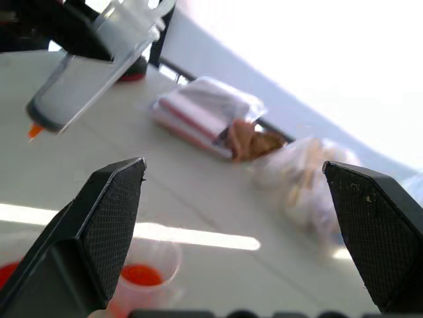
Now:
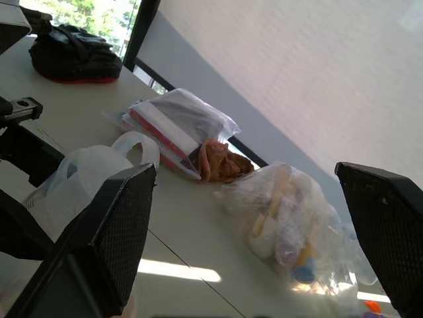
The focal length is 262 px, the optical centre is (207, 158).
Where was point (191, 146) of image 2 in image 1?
[219, 127]
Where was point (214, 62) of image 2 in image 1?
[235, 49]
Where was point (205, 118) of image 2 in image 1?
[230, 101]
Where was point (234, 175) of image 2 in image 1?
[265, 151]
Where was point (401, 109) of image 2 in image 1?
out of view
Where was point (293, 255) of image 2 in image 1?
[330, 220]
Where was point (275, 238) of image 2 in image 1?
[311, 206]
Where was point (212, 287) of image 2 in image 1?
[253, 254]
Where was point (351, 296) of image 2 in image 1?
hidden
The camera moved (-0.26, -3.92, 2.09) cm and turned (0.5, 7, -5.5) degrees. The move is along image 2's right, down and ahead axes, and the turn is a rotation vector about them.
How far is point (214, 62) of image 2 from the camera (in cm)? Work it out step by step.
In image 1: (235, 49)
Lens distortion: small
Corrected for the turn = (235, 49) rotated by (-0.5, -7, 5.5) degrees = (213, 54)
Disparity in y = 54 - 62 = -8 px, too small to triangulate
Depth by eye ~ 95.3 cm
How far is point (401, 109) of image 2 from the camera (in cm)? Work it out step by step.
In image 1: out of view, so can't triangulate
Depth by eye ~ 70.1 cm
